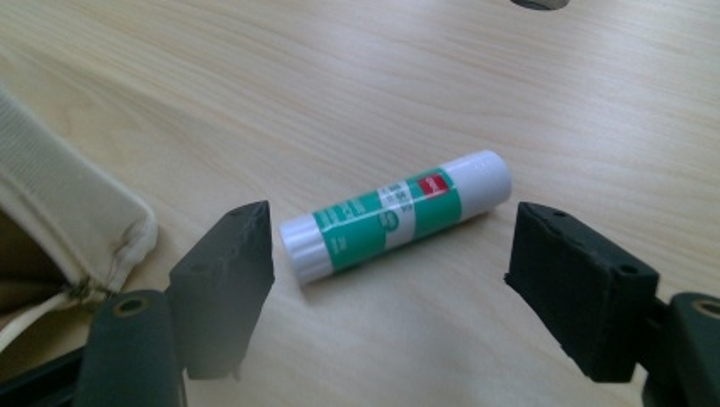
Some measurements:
sensor-to-glue stick at pixel <399, 214> distance (centimeters) = 14.4
pixel <654, 24> depth estimate (centimeters) = 25.5
pixel <287, 46> depth (from camera) (centimeters) = 24.5
range the glue stick at pixel <399, 214> to pixel <654, 24> (centimeters) = 25.4
sensor-to-pixel <197, 133> distance (centimeters) = 20.1
pixel <192, 78> vs pixel <554, 216> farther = pixel <192, 78>
